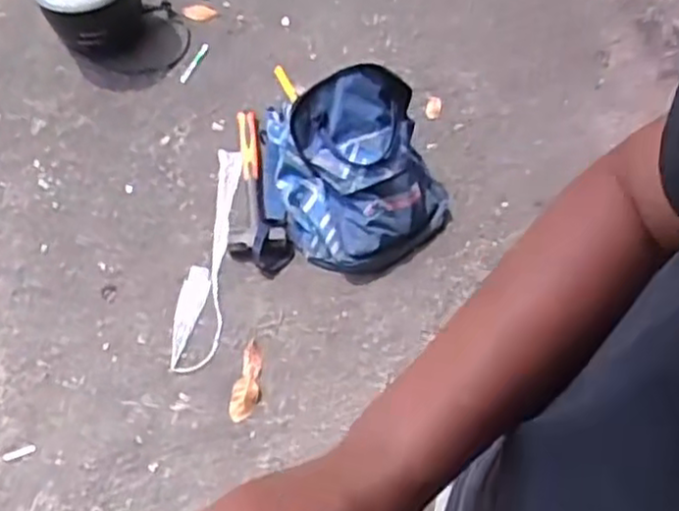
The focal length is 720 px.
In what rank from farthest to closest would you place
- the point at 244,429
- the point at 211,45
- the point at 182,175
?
1. the point at 211,45
2. the point at 182,175
3. the point at 244,429

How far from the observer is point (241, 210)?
1614mm

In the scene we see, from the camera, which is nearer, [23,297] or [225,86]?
[23,297]

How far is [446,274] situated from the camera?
5.225 ft

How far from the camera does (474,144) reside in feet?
5.697

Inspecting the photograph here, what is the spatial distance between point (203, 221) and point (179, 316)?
0.740 feet

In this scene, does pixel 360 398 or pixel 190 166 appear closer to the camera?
pixel 360 398

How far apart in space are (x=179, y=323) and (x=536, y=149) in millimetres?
937

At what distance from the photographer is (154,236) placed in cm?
159.3

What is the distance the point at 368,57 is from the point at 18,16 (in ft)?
2.997

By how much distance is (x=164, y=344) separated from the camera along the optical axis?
1501 mm

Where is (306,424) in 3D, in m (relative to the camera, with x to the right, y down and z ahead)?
(-0.067, 0.343, 1.460)

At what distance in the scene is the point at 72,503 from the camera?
1.359m

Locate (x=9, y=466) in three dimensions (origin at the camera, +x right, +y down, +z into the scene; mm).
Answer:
(-632, 403, 1373)

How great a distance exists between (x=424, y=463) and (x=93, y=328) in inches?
50.50

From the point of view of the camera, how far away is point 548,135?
1761 millimetres

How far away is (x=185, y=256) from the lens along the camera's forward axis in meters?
1.578

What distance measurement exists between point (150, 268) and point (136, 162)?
28.6cm

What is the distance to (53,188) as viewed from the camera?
164.5 cm

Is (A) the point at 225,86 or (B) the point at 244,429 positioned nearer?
(B) the point at 244,429

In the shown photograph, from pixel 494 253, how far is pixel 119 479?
92.3cm

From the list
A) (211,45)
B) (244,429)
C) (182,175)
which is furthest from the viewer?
(211,45)

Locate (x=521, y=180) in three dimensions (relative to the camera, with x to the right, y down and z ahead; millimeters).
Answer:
(432, -178, 1700)
